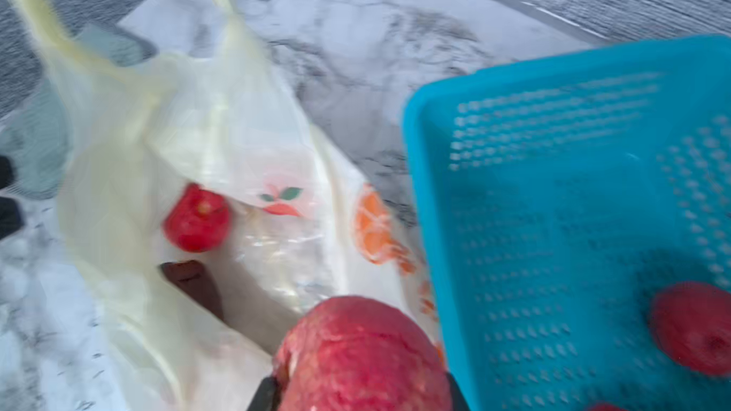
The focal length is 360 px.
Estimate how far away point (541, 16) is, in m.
0.440
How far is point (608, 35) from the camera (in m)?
0.404
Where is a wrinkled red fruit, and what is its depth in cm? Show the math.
Pixel: (702, 322)
Endpoints: (689, 367), (721, 289)
Apparent size = √((721 - 689)² + (367 - 289)²) = 84 px
Actual size ≈ 5.7 cm
Distance from the camera = focal length × actual size / apparent size = 360 × 5.7 / 84 = 24.4 cm
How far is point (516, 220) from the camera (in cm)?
34.3
